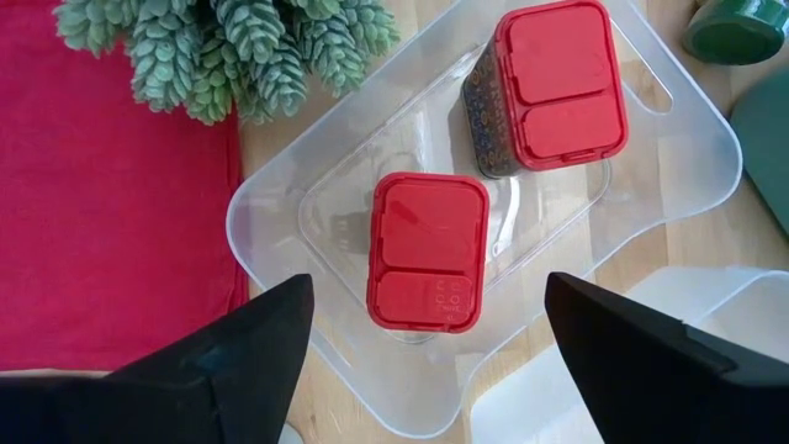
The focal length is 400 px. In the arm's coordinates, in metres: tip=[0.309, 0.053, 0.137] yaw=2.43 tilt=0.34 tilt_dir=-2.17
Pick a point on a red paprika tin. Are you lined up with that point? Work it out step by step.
Red paprika tin: pixel (428, 232)
Spot straight below the gripper: (424, 261)
Error right in the image ≈ 0.001 m
Error up in the image ≈ 0.013 m
Image right, in the arm's axes = (cos(yaw), sin(yaw)) = (cos(2.43), sin(2.43)) = (-0.757, 0.653)
Image up, in the arm's axes = (-sin(yaw), cos(yaw)) = (-0.653, -0.757)
Move = error right × image right + error up × image up = 0.001 × (-0.757, 0.653) + 0.013 × (-0.653, -0.757) = (-0.009, -0.009) m
Goal = tip + move = (0.309, 0.053) + (-0.009, -0.009) = (0.300, 0.044) m
Distance to move = √((-0.009)² + (-0.009)²) = 0.013 m
Lined up (within 0.02 m)? 0.013 < 0.02, so yes
